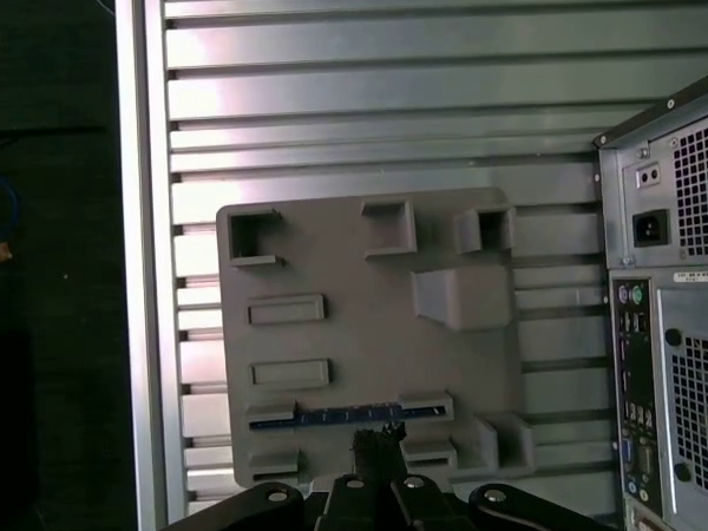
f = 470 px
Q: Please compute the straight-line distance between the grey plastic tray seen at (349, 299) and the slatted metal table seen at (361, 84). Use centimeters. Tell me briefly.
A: ~16.4 centimeters
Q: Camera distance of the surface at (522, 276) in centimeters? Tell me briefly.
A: About 35.8 centimeters from the camera.
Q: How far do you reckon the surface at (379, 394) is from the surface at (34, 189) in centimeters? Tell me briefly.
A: It's about 121.8 centimeters.
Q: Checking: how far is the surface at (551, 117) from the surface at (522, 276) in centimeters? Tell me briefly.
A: About 12.6 centimeters apart.
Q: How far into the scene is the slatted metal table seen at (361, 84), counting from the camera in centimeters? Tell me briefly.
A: Approximately 35.9 centimeters.
